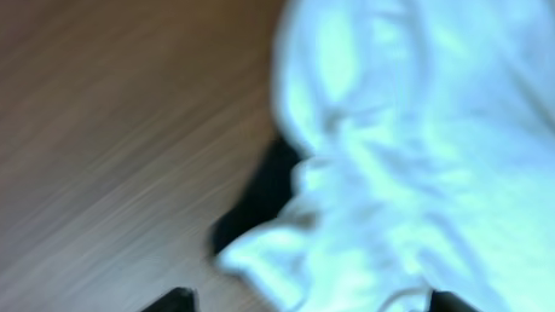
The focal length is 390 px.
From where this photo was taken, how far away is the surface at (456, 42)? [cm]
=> 21.8
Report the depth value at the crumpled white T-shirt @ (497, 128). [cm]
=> 21.2
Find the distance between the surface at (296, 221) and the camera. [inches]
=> 9.2
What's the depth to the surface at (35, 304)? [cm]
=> 29.2
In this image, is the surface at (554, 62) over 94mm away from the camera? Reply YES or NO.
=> YES
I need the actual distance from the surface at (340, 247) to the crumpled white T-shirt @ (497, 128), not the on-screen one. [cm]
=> 11.2
